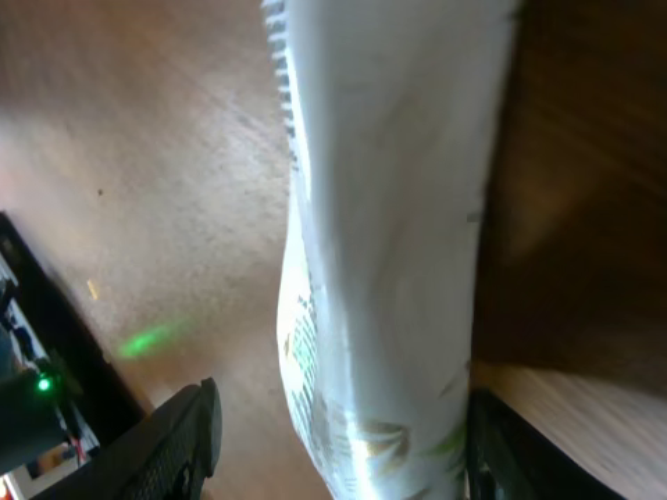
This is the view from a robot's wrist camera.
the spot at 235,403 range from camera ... 20.5 cm
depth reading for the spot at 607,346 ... 8.8 cm
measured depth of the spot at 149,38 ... 16.4 cm
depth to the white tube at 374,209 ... 7.2 cm
